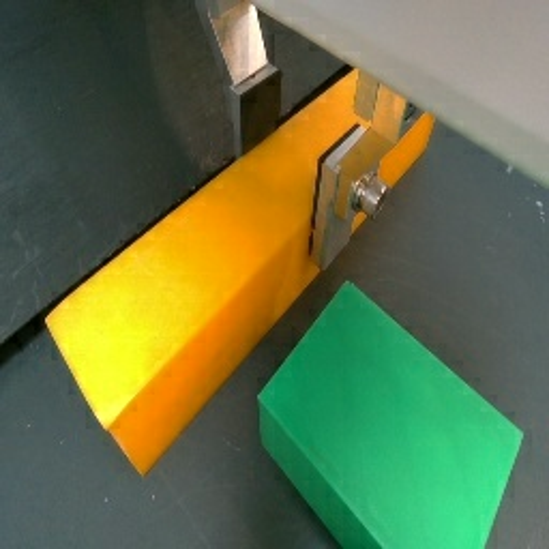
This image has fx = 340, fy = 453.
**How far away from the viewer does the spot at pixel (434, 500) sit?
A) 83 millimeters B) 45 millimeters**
A

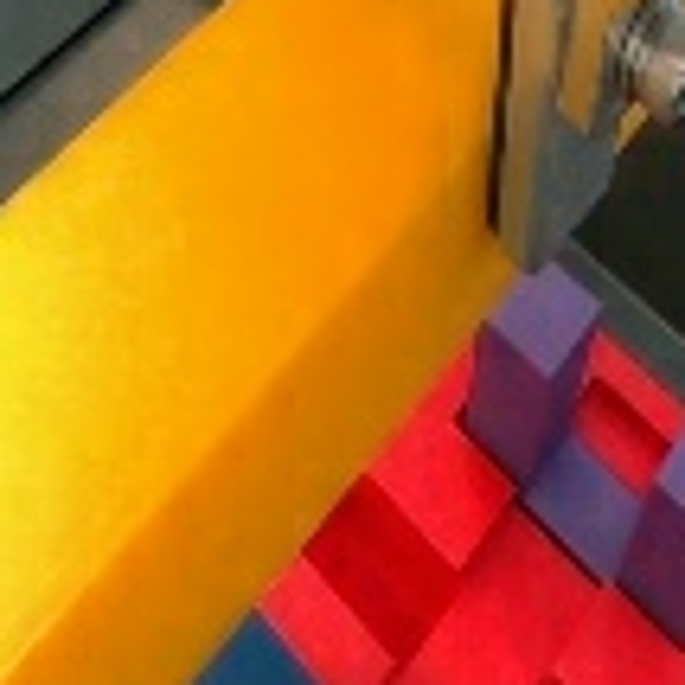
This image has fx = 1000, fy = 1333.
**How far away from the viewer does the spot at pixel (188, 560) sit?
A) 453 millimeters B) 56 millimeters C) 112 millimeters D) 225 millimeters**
C

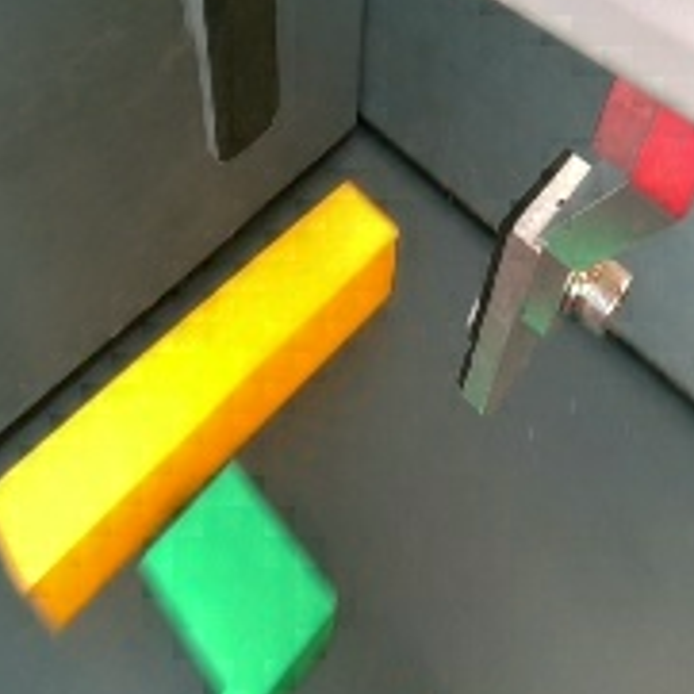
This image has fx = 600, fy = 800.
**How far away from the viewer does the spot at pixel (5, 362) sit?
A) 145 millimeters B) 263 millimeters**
B

